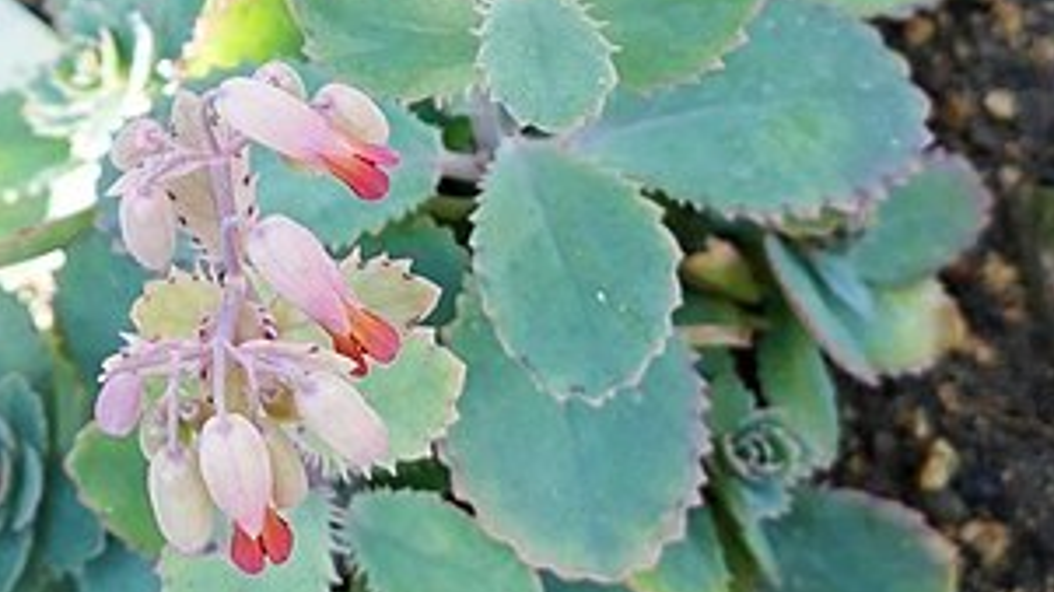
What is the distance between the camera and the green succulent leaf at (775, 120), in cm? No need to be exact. 54 centimetres.
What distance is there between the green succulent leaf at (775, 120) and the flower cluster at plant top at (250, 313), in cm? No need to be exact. 12 centimetres.
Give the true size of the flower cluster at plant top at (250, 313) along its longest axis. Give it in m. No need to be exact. 0.06 metres.
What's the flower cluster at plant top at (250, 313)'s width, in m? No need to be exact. 0.04 metres.
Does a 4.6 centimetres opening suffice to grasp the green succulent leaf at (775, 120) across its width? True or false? True.
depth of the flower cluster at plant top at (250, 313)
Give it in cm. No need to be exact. 45 centimetres.
